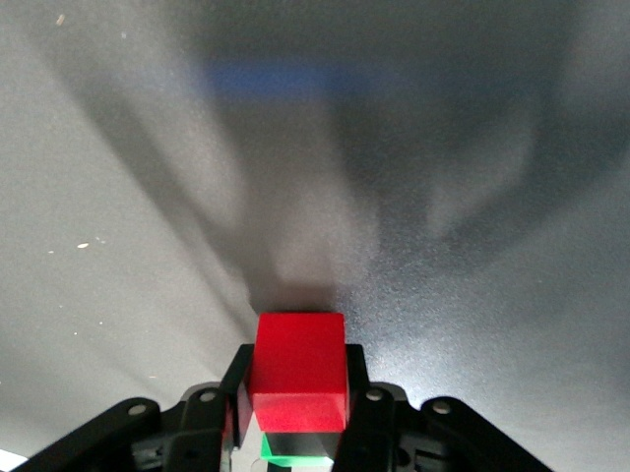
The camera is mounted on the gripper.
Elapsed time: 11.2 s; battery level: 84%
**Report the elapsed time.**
The elapsed time is 11.2 s.

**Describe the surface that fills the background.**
A smooth, shiny grey surface

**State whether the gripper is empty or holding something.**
Holding something

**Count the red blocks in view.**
There is one red block.

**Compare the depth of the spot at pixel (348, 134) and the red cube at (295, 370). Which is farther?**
The red cube at (295, 370)

